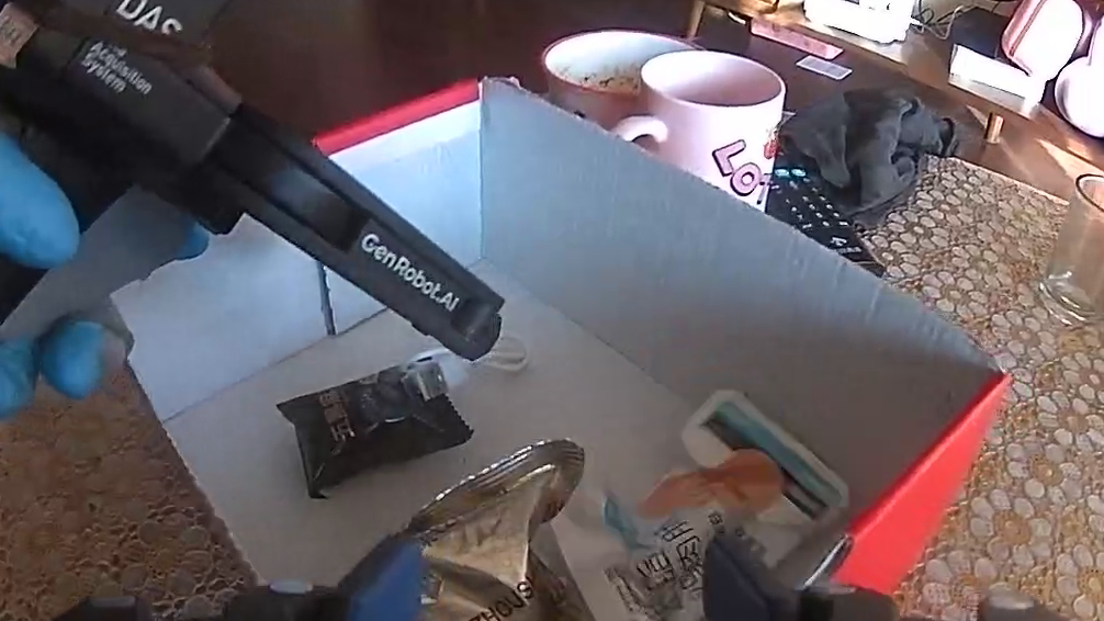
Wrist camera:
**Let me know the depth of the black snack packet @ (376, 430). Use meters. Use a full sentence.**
The black snack packet @ (376, 430) is at a depth of 0.324 m.

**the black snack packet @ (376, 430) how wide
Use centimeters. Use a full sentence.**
A grasp on the black snack packet @ (376, 430) requires a jaw opening of about 3.8 cm.

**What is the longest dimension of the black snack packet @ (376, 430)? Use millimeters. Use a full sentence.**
A ruler laid along the black snack packet @ (376, 430) would read about 66 mm.

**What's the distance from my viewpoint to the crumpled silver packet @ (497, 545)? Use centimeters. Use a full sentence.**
In this image, the depth of the crumpled silver packet @ (497, 545) is roughly 26.0 cm.

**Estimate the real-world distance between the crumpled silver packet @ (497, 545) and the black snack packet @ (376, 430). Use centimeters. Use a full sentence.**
The vector from the crumpled silver packet @ (497, 545) to the black snack packet @ (376, 430) has a length of 9.0 cm.

